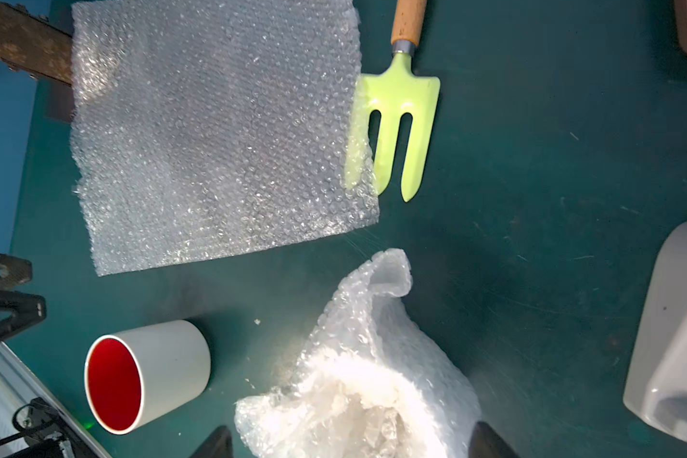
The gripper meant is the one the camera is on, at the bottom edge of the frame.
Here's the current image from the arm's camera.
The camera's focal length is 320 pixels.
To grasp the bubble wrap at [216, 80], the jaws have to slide left.
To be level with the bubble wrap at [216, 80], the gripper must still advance 32.9 cm.
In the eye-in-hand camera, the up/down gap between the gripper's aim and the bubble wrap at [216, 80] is 10.4 cm up.
